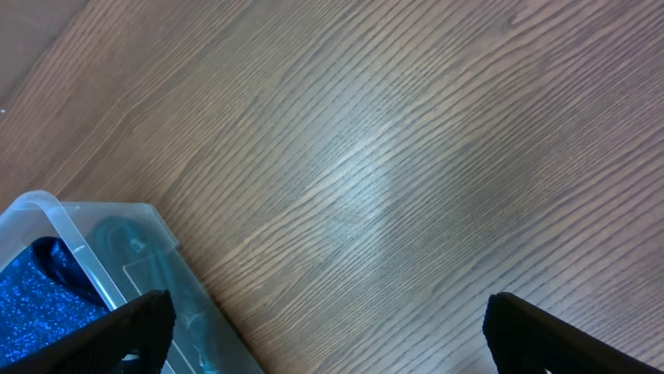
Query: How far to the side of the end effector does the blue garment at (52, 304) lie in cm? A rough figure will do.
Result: left 25 centimeters
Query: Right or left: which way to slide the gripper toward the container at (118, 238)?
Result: left
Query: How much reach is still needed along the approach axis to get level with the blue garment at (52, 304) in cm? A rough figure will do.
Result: 16 centimeters
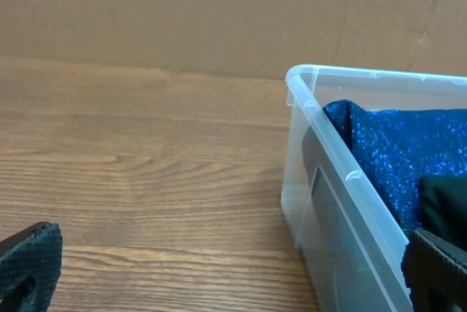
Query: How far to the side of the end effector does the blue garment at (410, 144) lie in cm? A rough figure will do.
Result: right 12 centimeters
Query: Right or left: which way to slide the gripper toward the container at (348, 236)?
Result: right
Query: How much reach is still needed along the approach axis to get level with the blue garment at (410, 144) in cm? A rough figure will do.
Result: 13 centimeters
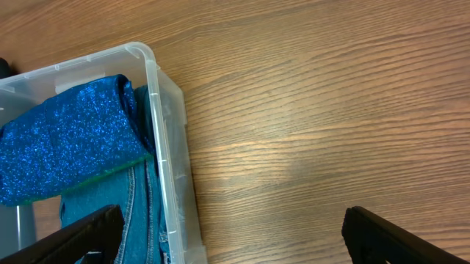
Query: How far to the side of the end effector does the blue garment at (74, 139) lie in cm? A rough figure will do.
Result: left 21 centimeters
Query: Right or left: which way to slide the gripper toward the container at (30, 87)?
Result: left
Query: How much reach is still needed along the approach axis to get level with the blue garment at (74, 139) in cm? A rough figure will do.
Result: 20 centimeters
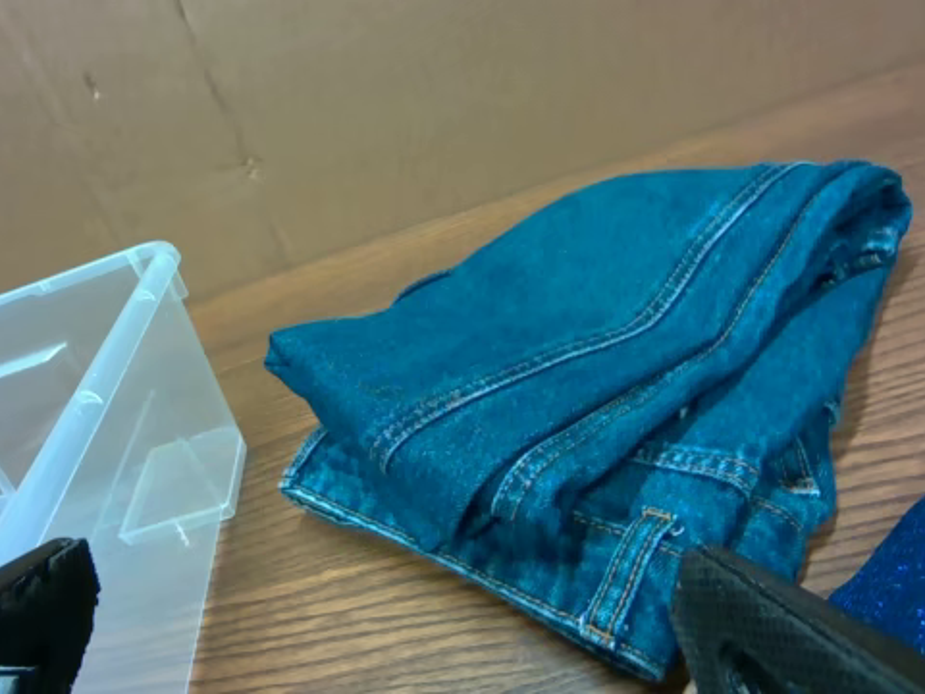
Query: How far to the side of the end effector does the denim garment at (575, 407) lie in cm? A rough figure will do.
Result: right 8 centimeters
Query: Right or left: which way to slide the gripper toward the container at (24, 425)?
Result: left
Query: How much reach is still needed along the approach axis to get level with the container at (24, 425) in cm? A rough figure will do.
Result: 26 centimeters
